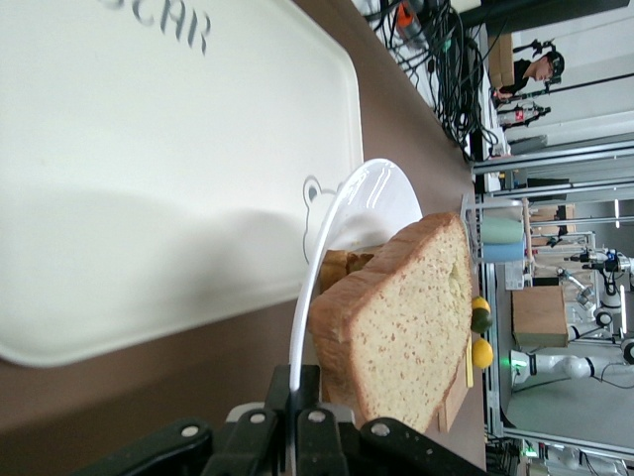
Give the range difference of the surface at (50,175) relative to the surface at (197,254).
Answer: -74 mm
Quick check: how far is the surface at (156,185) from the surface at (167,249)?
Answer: 38 mm
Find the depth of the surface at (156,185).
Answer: 223 mm
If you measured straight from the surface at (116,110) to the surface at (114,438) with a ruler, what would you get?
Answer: 172 mm
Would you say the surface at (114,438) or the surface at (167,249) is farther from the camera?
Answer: the surface at (167,249)
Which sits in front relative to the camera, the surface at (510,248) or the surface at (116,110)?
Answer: the surface at (116,110)
